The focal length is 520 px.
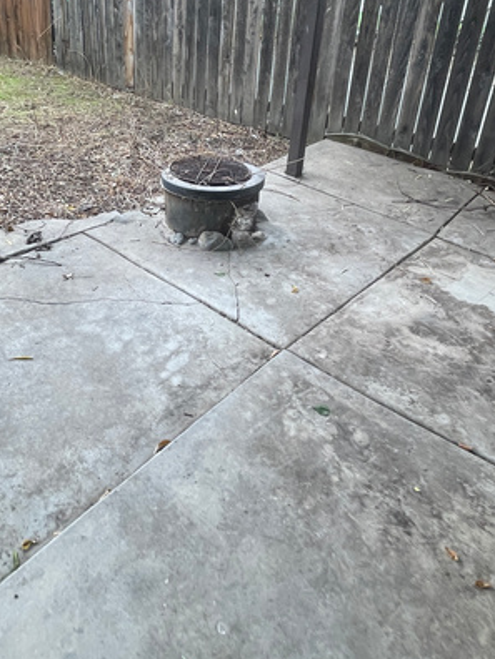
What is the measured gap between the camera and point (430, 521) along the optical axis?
5.14 feet

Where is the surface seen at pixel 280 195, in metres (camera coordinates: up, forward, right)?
(0.93, 3.39, 0.22)

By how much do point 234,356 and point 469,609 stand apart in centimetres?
105

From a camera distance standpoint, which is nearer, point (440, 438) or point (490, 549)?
point (490, 549)

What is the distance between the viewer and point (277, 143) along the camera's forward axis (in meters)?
4.37

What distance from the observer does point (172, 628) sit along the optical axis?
1294 mm

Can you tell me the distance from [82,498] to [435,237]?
242 cm

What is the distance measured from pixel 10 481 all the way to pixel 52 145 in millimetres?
3198

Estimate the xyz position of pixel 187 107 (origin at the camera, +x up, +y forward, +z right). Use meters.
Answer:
(2.31, 4.99, -0.62)

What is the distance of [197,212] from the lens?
2657 mm

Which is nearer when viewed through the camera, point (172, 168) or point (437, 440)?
point (437, 440)

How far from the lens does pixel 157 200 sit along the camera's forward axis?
127 inches

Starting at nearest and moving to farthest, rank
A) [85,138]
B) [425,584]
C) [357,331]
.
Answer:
[425,584], [357,331], [85,138]

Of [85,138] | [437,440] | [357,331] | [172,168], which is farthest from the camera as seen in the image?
[85,138]

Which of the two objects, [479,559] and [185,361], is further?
[185,361]

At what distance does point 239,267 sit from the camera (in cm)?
260

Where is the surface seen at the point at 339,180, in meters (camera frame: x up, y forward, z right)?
(1.12, 3.66, 0.67)

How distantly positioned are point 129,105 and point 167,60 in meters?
0.61

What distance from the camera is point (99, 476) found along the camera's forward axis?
1.59 metres

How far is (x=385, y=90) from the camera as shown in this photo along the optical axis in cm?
390

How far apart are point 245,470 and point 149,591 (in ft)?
1.38

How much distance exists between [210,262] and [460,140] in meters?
2.38

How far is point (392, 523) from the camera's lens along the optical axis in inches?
61.2
